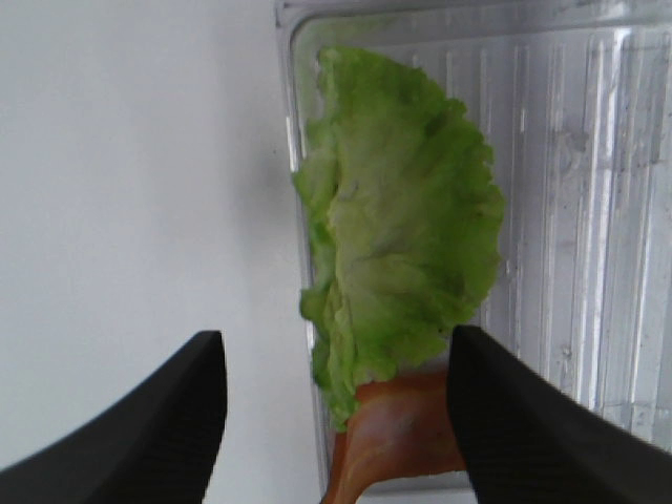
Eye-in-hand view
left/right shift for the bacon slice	right 3 centimetres
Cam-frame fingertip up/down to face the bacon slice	down
